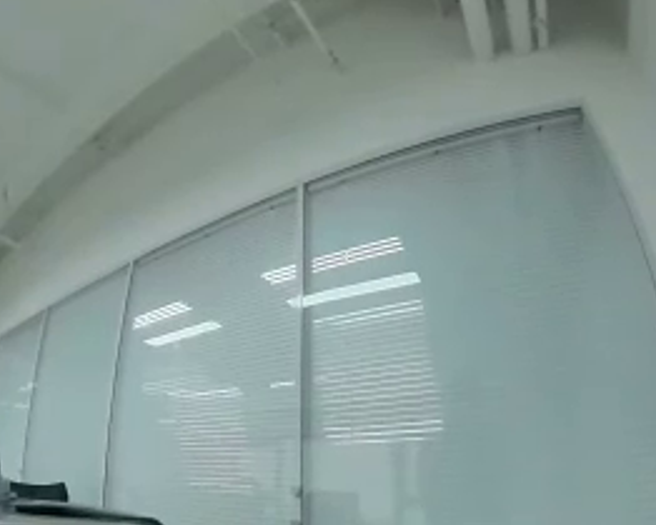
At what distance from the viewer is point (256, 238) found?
5.135 ft

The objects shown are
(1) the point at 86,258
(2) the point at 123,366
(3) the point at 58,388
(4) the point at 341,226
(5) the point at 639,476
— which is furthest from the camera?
(1) the point at 86,258

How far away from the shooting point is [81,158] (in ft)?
8.94

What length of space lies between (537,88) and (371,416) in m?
1.27

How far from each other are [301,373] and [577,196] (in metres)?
1.01

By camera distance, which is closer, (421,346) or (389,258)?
(421,346)

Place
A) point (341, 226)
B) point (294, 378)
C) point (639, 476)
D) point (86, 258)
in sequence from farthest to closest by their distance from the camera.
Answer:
point (86, 258) → point (341, 226) → point (294, 378) → point (639, 476)

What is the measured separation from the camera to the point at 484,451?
33.07 inches

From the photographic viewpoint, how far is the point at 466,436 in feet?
2.88

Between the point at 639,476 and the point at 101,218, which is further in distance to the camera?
the point at 101,218

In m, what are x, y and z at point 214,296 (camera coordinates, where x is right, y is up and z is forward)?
(-0.468, -0.126, 1.532)

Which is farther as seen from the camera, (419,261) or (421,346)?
(419,261)

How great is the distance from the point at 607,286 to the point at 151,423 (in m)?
1.68

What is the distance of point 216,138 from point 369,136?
3.101 ft

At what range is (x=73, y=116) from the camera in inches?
90.86

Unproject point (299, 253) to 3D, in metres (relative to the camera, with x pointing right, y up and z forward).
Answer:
(-0.104, 0.034, 1.415)

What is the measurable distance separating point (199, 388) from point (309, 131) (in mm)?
1188

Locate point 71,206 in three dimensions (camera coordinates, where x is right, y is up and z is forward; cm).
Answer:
(-207.6, 57.0, 284.9)

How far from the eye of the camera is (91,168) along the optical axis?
2.82 meters

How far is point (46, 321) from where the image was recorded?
2308mm

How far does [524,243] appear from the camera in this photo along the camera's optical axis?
1070mm

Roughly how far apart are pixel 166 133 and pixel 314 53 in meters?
1.08

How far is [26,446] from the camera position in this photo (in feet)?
6.08
